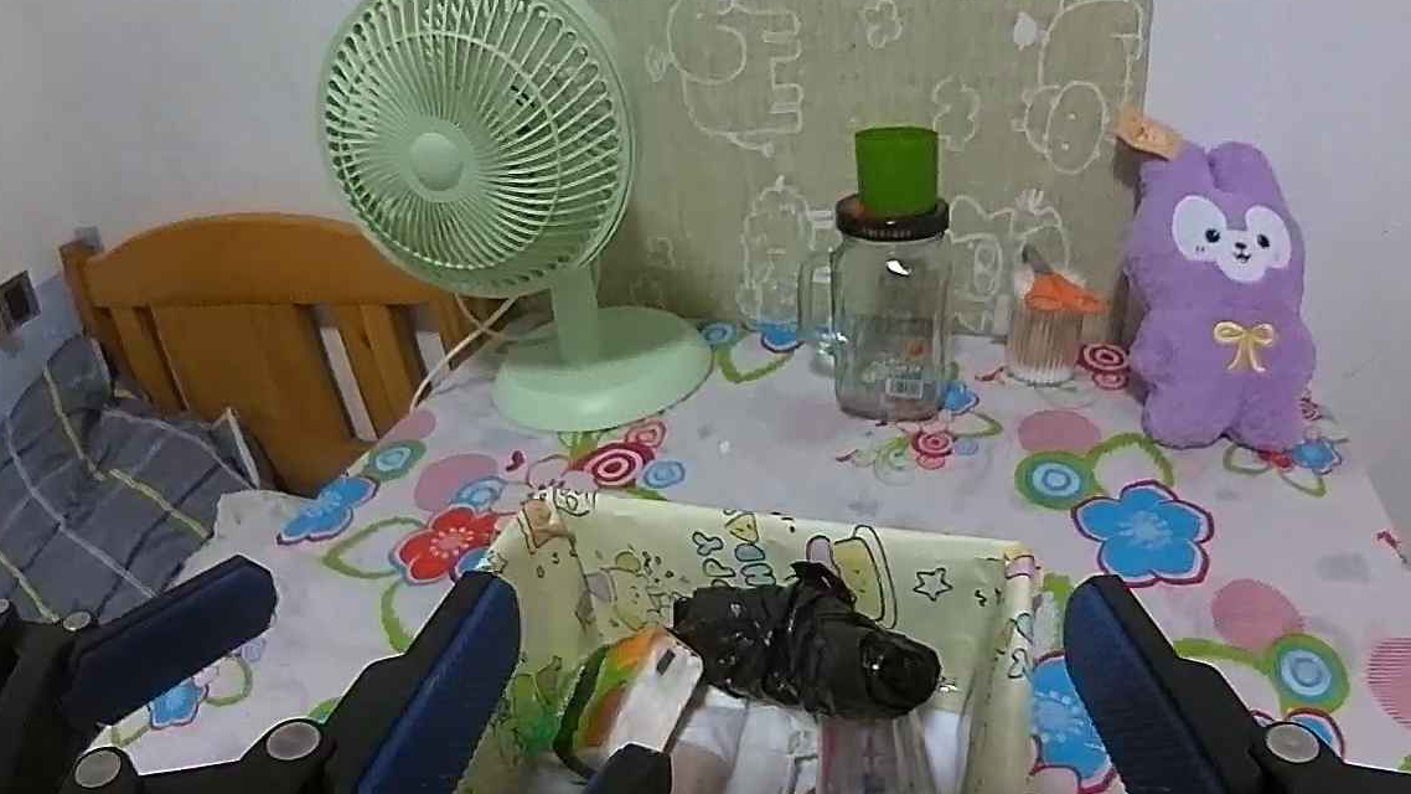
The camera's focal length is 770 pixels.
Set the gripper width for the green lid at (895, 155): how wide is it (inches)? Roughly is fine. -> 2 inches
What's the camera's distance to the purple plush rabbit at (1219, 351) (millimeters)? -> 432 millimeters
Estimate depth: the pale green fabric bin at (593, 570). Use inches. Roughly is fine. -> 12 inches
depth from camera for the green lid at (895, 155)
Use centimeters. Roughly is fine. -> 44 centimeters
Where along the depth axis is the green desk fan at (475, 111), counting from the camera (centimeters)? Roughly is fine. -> 37 centimeters
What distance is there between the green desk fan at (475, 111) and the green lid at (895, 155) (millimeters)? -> 241 millimeters
